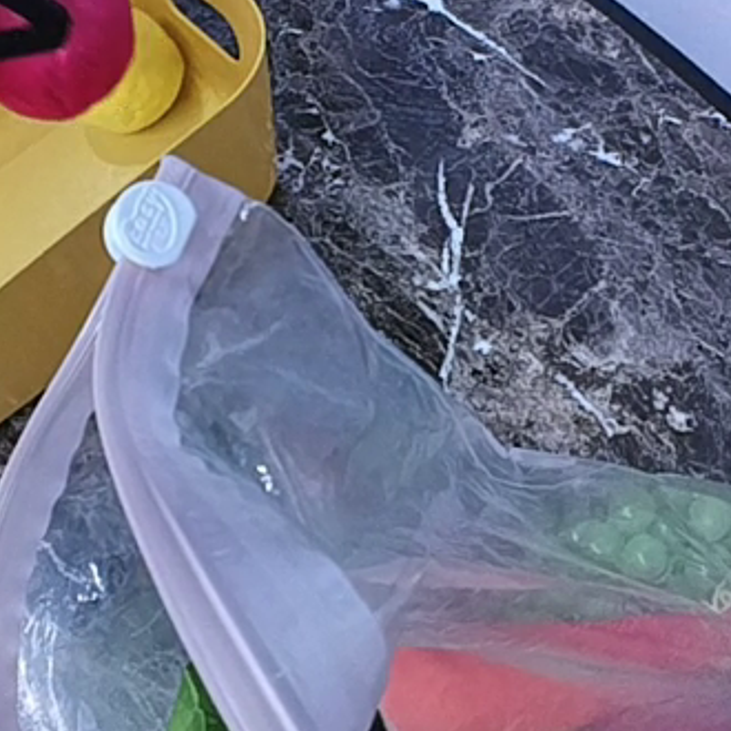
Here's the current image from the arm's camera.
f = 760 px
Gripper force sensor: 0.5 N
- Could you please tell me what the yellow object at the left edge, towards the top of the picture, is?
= It is a yellow container, like a basket or bin, with a handle opening in its rim.
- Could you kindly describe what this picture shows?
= A translucent zip bag with green, bead-like round things and something reddish showing through it lies on a dark marbled surface, beside a yellow container holding a pink and yellow object.
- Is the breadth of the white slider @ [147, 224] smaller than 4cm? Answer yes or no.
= yes
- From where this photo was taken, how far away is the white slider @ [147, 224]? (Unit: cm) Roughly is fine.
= 13
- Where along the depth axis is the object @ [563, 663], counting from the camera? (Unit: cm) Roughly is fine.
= 30
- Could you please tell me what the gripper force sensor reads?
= It reads 0.5 N.
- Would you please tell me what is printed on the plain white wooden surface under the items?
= The surface is actually dark and marble-patterned with pale veins, rather than plain white wood.
